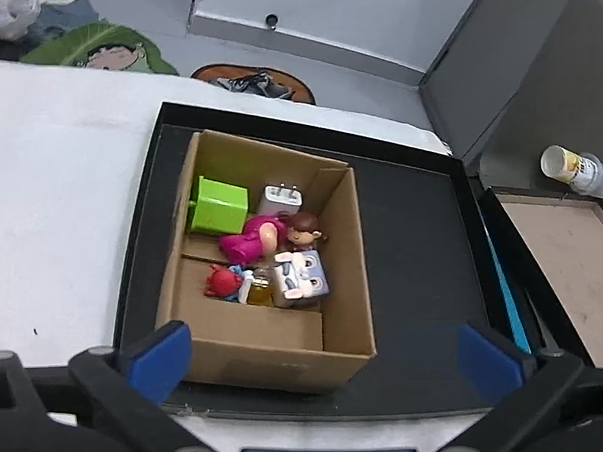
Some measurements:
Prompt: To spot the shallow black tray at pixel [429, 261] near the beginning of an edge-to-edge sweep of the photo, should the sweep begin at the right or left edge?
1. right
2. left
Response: 1.

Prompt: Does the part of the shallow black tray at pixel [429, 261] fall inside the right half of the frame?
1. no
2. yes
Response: 2.

